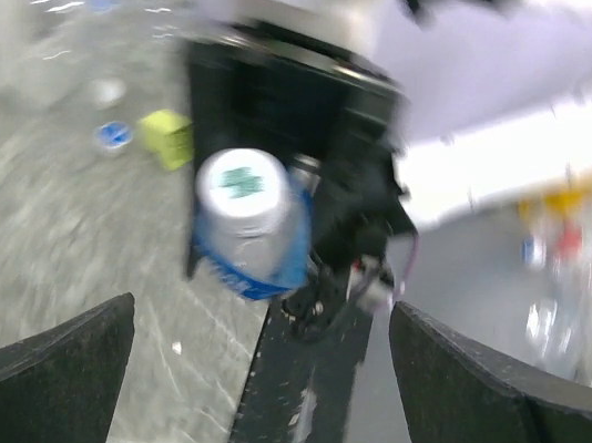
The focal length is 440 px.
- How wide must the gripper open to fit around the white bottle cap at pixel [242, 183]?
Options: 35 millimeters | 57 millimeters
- 35 millimeters
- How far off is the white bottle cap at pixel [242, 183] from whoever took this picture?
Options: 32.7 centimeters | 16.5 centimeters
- 16.5 centimeters
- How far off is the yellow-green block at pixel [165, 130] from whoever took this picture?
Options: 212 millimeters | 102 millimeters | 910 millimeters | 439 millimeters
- 439 millimeters
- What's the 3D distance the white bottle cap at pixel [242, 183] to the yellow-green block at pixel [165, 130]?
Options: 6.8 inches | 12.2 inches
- 12.2 inches
